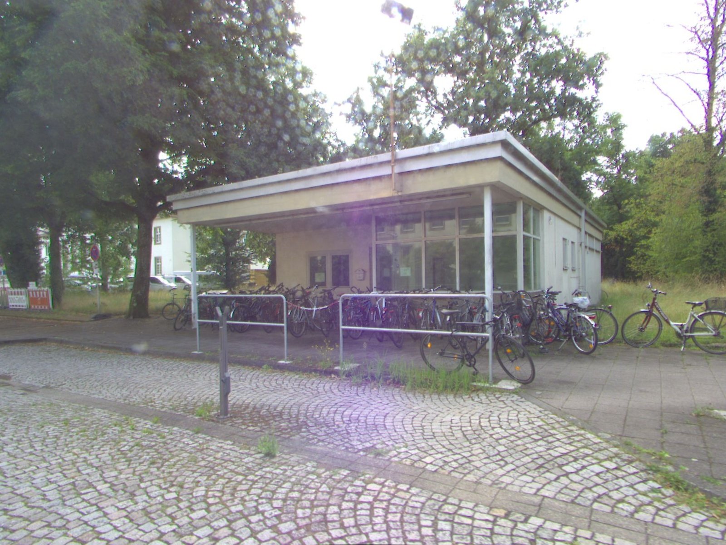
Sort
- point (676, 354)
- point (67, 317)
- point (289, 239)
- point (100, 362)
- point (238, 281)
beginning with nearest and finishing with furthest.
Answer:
point (676, 354)
point (100, 362)
point (289, 239)
point (67, 317)
point (238, 281)

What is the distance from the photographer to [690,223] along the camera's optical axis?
25.9 m

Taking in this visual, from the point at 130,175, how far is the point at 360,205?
8.90m

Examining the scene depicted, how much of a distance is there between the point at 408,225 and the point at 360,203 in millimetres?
3785

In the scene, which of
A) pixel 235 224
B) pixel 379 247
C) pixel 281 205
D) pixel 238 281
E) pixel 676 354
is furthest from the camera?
pixel 238 281

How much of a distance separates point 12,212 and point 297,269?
1902 cm

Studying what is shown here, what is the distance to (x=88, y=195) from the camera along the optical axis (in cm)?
1581

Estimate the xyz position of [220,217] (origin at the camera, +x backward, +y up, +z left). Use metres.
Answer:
(-12.25, 1.46, 3.91)

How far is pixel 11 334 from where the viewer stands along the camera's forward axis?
13.0 m

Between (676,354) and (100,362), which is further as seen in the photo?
(100,362)

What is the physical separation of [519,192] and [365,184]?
3.21 m

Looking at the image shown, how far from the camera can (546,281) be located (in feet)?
37.4

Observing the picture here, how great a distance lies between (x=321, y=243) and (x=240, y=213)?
13.5 feet

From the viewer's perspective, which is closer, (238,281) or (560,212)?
(560,212)

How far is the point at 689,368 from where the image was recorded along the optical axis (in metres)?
6.59

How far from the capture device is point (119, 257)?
3629cm

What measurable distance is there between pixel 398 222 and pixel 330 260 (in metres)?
4.25

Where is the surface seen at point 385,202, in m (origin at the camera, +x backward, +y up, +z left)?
(-9.99, 1.49, -0.50)

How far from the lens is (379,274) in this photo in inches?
466

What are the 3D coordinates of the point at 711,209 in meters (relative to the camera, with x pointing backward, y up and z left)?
(-22.52, 3.08, -17.57)

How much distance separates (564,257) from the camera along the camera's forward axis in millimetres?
13881

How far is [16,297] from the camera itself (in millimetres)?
24348

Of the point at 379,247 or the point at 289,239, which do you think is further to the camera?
the point at 289,239
